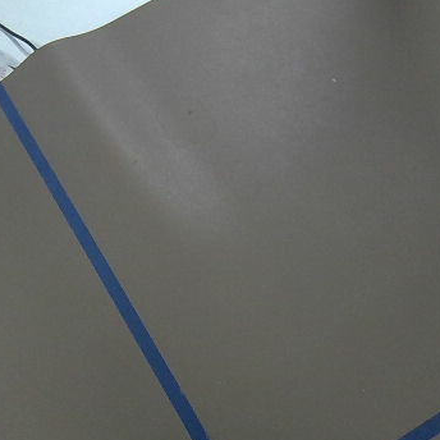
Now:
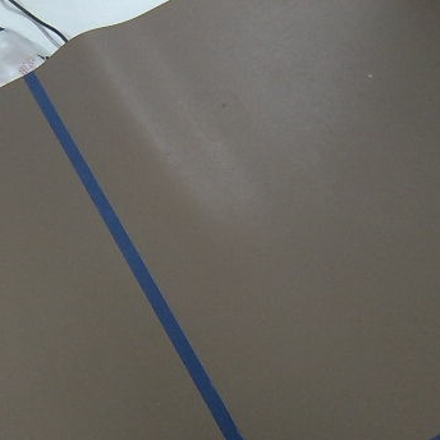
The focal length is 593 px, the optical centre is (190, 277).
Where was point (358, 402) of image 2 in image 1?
[326, 403]
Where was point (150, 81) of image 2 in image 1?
[117, 89]
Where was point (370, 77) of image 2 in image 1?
[334, 81]
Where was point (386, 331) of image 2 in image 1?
[353, 333]
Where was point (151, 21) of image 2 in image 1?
[117, 29]
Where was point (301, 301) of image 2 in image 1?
[268, 304]
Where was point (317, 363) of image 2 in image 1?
[285, 366]
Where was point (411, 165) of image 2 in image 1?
[375, 168]
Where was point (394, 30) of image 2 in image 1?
[357, 34]
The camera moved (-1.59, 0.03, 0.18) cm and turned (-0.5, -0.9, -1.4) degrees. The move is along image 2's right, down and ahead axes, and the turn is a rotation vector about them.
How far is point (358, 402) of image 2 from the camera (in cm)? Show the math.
Same point in image 1: (326, 403)
Lens distortion: small
With the camera's turn undone = (326, 403) rotated by (0.5, 0.9, 1.4) degrees = (333, 401)
Disparity in x = 333 − 358 = -25 px
Pixels from centre = 333 − 190 = 143 px
Depth = (focal length × move right − pixels from centre × move ahead) ÷ disparity = (593 × (-1.59) − 143 × 0.18) ÷ (-25) = (-942.87 − 25.74) ÷ (-25) = -968.61 ÷ (-25) = 38.7 cm
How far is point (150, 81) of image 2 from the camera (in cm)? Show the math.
Same point in image 1: (117, 89)
Lens distortion: small
With the camera's turn undone = (117, 89) rotated by (0.5, 0.9, 1.4) degrees = (131, 82)
Disparity in x = 131 − 150 = -19 px
Pixels from centre = 131 − 190 = -59 px
Depth = (focal length × move right − pixels from centre × move ahead) ÷ disparity = (593 × (-1.59) − (-59) × 0.18) ÷ (-19) = (-942.87 − (-10.62)) ÷ (-19) = -932.25 ÷ (-19) = 49.1 cm
